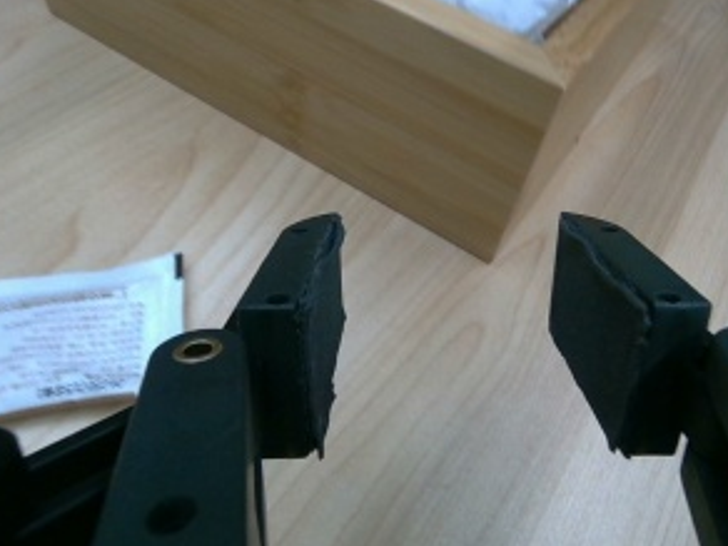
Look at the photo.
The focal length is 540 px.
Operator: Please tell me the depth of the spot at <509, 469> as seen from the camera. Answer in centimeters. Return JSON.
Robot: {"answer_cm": 14.9}
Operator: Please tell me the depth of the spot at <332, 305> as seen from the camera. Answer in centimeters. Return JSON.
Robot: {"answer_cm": 9.6}
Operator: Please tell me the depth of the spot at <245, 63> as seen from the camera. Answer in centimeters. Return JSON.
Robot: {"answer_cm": 19.7}
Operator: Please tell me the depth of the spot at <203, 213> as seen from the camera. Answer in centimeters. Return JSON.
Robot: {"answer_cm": 19.4}
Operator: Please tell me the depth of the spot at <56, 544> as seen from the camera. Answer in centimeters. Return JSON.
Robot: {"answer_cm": 6.5}
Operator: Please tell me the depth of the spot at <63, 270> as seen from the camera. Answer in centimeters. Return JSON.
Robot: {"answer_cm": 17.7}
